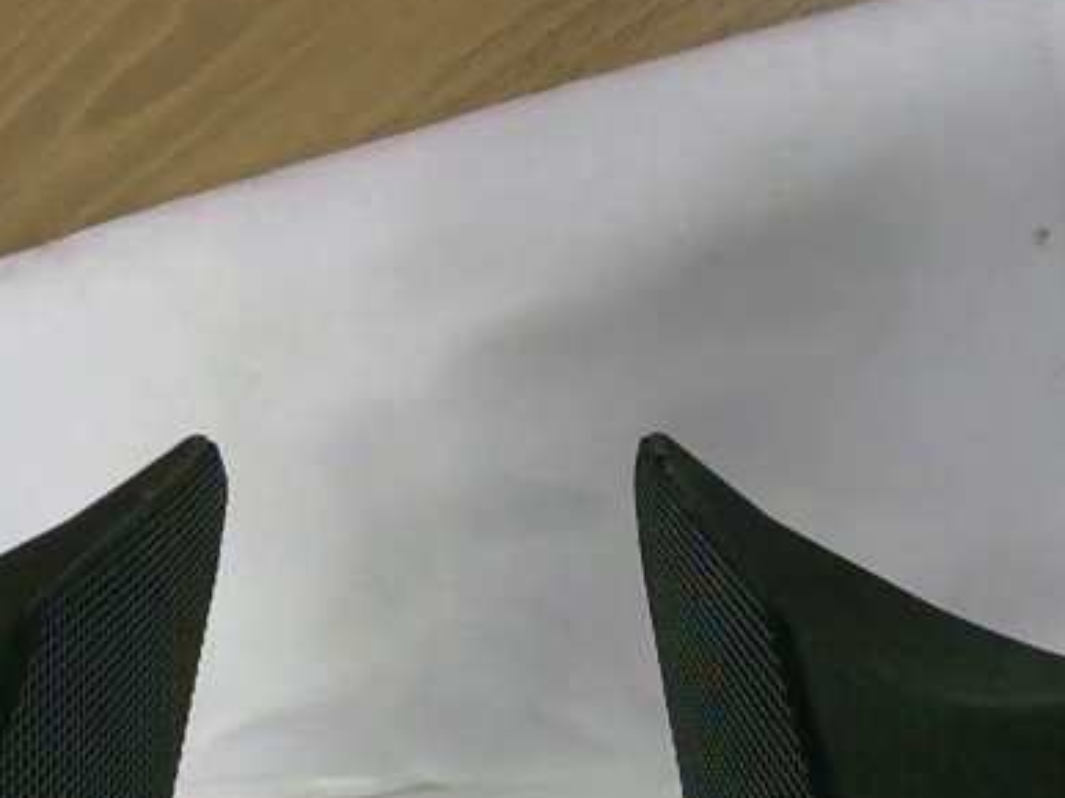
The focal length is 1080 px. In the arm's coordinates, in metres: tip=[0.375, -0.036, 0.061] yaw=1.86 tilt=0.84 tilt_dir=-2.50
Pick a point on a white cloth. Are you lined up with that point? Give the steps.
White cloth: at (939, 257)
Spot straight below the gripper: (526, 403)
Error right in the image ~ 0.067 m
Error up in the image ~ 0.026 m
Image right, in the arm's axes = (cos(yaw), sin(yaw)) = (cos(1.86), sin(1.86)) = (-0.285, 0.958)
Image up, in the arm's axes = (-sin(yaw), cos(yaw)) = (-0.958, -0.285)
Move = error right * image right + error up * image up = 0.067 * (-0.285, 0.958) + 0.026 * (-0.958, -0.285) = (-0.044, 0.057) m
New position = tip + move = (0.375, -0.036) + (-0.044, 0.057) = (0.331, 0.021) m
Distance to move = sqrt((-0.044)**2 + 0.057**2) = 0.072 m
Lined up (within 0.02 m)? 0.072 >= 0.02, so no
